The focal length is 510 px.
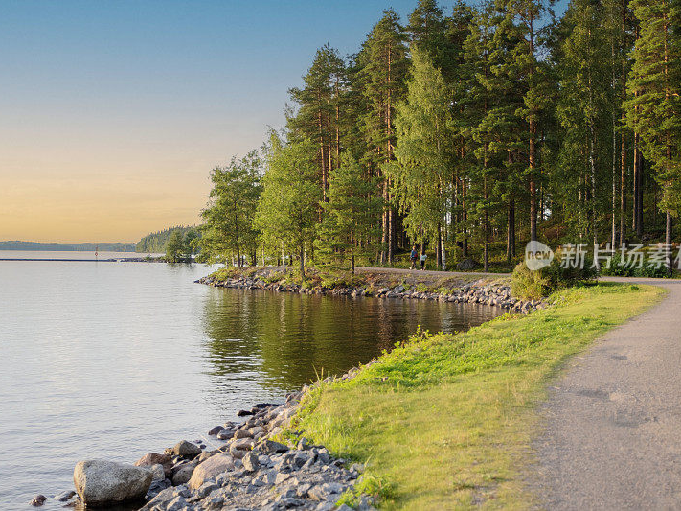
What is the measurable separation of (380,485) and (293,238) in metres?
43.7

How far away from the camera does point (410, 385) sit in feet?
35.4

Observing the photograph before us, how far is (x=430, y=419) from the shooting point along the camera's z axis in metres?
8.31

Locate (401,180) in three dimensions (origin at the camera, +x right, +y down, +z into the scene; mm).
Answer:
(5299, -6451, 43808)

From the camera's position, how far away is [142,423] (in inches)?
513

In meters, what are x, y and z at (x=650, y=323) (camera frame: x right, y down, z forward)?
(9.77, 2.14, 15.75)

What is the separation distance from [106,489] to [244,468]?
2.54m

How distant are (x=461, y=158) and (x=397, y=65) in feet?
36.2

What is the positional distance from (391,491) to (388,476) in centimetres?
46

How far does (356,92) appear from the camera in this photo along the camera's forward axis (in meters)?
55.7

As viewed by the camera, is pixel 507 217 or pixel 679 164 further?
pixel 507 217

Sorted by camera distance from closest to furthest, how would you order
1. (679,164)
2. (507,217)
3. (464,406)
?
(464,406)
(679,164)
(507,217)

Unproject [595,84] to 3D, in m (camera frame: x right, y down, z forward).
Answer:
(18.45, -12.34, 36.35)

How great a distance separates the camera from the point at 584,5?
148 ft

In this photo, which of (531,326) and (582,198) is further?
(582,198)

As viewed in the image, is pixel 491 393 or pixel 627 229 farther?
pixel 627 229

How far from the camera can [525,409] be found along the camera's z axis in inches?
329

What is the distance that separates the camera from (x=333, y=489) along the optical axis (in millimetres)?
6270

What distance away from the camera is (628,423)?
7.56m

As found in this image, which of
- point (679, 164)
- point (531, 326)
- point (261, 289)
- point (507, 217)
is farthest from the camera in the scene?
point (261, 289)

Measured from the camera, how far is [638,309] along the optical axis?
1901 cm

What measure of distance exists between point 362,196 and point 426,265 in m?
10.2

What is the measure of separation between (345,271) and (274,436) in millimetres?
39145
